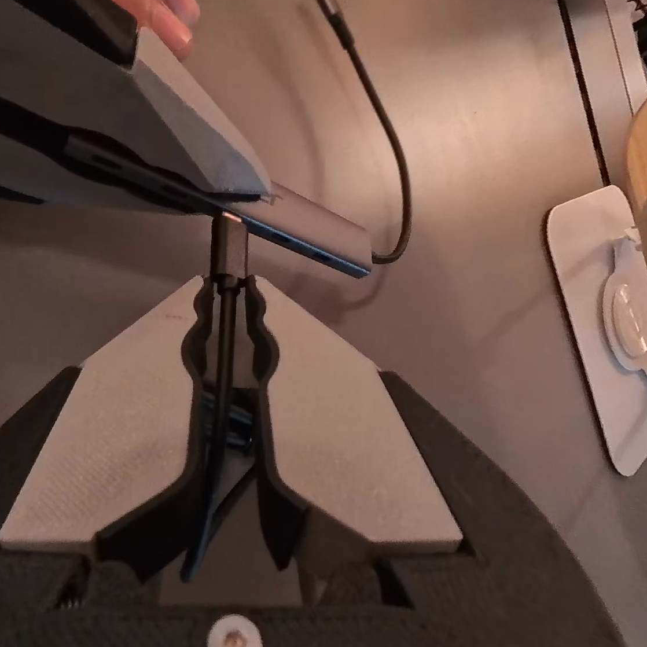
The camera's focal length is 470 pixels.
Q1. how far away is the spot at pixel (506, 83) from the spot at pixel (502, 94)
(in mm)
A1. 14 mm

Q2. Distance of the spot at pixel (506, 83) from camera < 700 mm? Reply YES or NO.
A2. YES

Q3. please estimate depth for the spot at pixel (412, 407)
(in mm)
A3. 92 mm

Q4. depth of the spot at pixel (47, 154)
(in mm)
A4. 114 mm

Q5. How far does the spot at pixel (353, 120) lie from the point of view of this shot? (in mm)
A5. 273 mm

